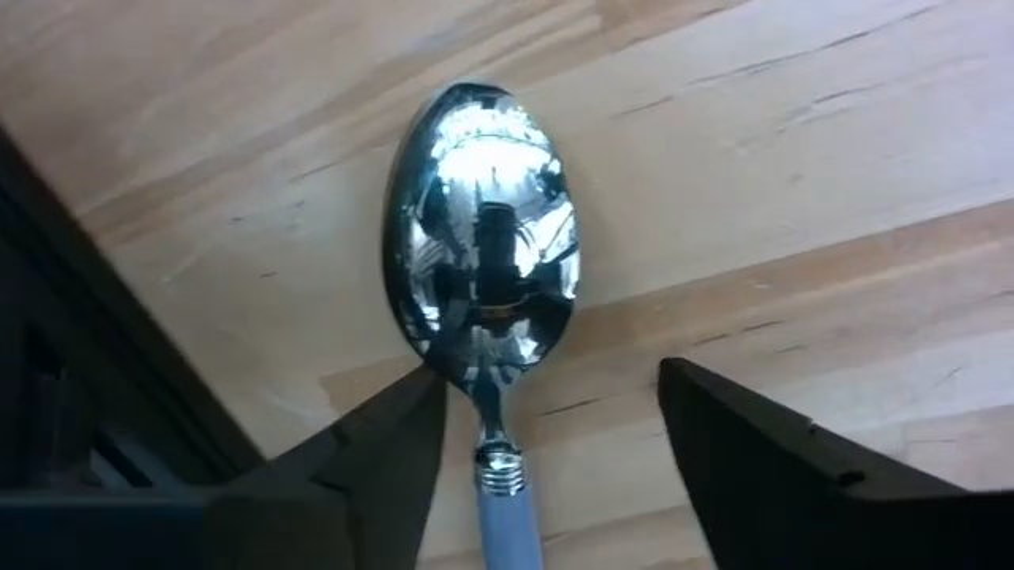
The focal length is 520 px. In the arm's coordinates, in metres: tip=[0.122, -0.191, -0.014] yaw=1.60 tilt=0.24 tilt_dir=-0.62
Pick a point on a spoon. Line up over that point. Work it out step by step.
Spoon: pixel (480, 224)
Going straight down, the gripper lands at: (559, 372)
Gap right in the picture ~ -0.013 m
Gap up in the picture ~ 0.040 m
Picture right, in the arm's axes = (cos(yaw), sin(yaw)) = (cos(1.60), sin(1.60)) = (-0.029, 1.000)
Picture up, in the arm's axes = (-sin(yaw), cos(yaw)) = (-1.000, -0.029)
Move = gap right * picture right + gap up * picture up = -0.013 * (-0.029, 1.000) + 0.040 * (-1.000, -0.029) = (-0.040, -0.014) m
Goal = tip + move = (0.122, -0.191) + (-0.040, -0.014) = (0.082, -0.205) m
Distance to move = sqrt((-0.040)**2 + (-0.014)**2) = 0.042 m
Already lined up (within 0.02 m)? 0.042 >= 0.02, so no
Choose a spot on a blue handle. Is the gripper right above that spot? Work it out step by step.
Blue handle: pixel (512, 545)
Going straight down, the gripper lands at: (559, 372)
Gap right in the picture ~ -0.007 m
Gap up in the picture ~ -0.035 m
Picture right, in the arm's axes = (cos(yaw), sin(yaw)) = (cos(1.60), sin(1.60)) = (-0.029, 1.000)
Picture up, in the arm's axes = (-sin(yaw), cos(yaw)) = (-1.000, -0.029)
Move = gap right * picture right + gap up * picture up = -0.007 * (-0.029, 1.000) + (-0.035) * (-1.000, -0.029) = (0.035, -0.006) m
Goal = tip + move = (0.122, -0.191) + (0.035, -0.006) = (0.157, -0.197) m
Distance to move = sqrt(0.035**2 + (-0.006)**2) = 0.036 m
Lined up (within 0.02 m)? 0.036 >= 0.02, so no
